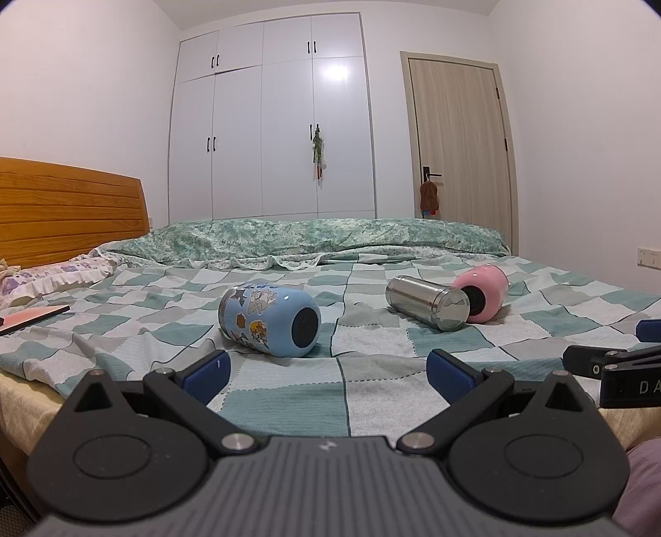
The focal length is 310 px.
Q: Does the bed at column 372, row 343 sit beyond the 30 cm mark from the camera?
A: Yes.
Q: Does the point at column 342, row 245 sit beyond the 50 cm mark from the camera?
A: Yes.
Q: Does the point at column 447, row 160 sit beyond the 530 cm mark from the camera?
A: No.
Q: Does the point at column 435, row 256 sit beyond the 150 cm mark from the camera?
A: No.
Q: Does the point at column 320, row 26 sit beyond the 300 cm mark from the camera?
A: No.
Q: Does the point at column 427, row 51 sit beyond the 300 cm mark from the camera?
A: No.
